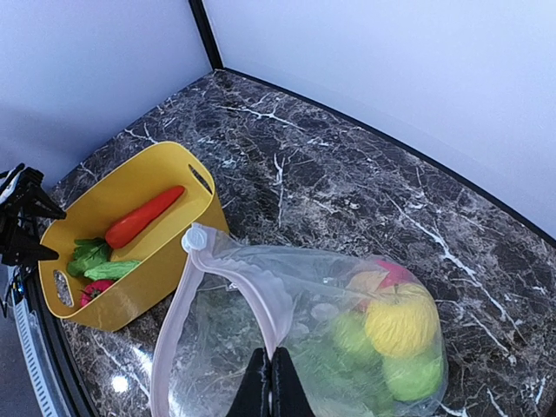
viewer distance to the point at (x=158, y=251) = 34.6 cm
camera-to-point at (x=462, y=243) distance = 39.2 cm
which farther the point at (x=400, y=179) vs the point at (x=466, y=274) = The point at (x=400, y=179)
